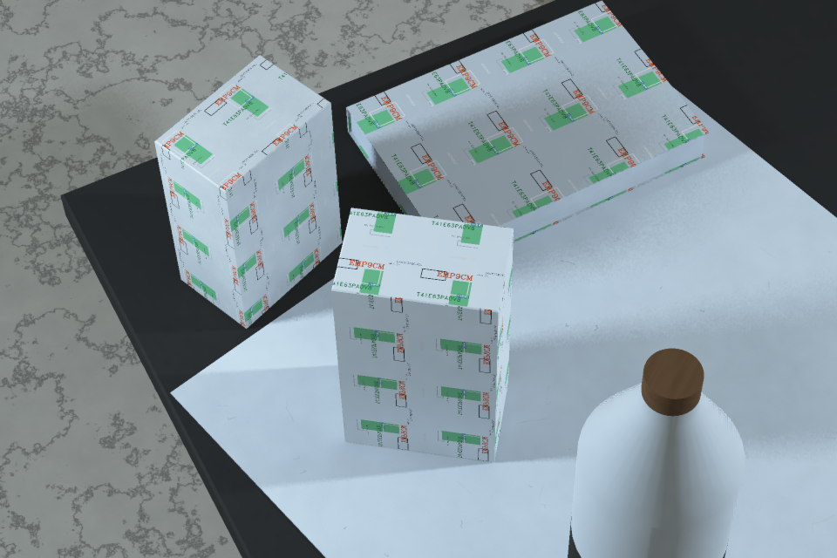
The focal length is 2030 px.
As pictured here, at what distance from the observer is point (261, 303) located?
55.07 inches

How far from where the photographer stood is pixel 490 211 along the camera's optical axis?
142.1 centimetres

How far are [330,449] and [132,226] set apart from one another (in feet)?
0.783

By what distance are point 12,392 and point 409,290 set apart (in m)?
1.391

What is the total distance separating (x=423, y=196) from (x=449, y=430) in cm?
19.6

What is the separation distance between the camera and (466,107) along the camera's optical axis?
1.477m

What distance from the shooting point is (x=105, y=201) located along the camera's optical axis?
1.470m

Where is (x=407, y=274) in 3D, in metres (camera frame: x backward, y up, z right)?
(-1.211, 0.003, -0.007)

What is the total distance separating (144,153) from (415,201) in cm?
134.2

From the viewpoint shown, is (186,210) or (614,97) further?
(614,97)

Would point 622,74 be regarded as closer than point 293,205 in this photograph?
No

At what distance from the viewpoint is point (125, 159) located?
2.708m

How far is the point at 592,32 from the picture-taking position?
4.978 ft

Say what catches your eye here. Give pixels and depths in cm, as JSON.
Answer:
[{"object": "book", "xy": [529, 127], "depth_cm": 146.5}, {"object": "box", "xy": [252, 189], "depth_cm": 130.2}]

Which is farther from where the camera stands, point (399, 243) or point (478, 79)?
point (478, 79)

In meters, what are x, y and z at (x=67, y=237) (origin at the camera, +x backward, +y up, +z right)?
(-2.634, 0.054, -0.456)

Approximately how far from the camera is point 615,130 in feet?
4.797

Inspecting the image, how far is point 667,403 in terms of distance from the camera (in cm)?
100.1
